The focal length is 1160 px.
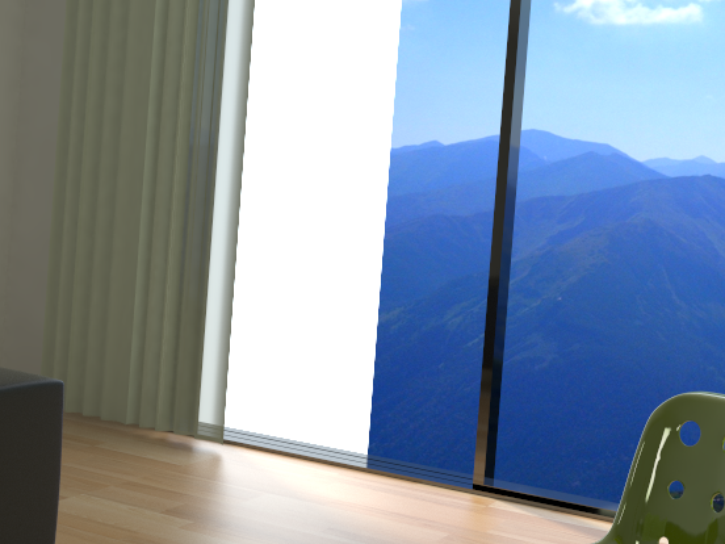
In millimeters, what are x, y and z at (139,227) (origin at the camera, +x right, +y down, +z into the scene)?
(-940, -186, 4891)

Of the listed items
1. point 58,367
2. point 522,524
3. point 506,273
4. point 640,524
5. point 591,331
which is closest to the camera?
point 640,524

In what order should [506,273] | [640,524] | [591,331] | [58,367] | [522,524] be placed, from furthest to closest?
[591,331]
[58,367]
[506,273]
[522,524]
[640,524]

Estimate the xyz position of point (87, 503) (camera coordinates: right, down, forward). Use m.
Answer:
(-0.90, 0.76, 3.82)

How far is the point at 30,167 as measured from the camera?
212 inches

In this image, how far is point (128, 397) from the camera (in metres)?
4.94

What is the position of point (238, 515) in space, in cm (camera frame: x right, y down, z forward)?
(-41, 79, 383)

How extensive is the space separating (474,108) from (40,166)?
18.9 ft

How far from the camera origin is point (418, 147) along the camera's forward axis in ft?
34.3

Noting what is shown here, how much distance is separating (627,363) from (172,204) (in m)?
6.37

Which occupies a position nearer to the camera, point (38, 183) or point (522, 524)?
point (522, 524)

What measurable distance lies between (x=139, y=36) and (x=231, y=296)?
3.93 ft

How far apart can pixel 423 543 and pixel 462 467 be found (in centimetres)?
706

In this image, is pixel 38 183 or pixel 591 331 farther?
pixel 591 331

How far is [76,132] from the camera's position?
5.08 m

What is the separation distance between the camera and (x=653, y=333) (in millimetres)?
10203

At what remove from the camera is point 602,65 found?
33.6 ft

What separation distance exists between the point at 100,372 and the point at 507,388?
605 centimetres

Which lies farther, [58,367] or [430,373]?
[430,373]

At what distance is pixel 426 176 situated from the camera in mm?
10488

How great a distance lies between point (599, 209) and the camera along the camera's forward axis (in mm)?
10307

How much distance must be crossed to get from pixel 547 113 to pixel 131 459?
6.77m

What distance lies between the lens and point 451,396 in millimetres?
10630
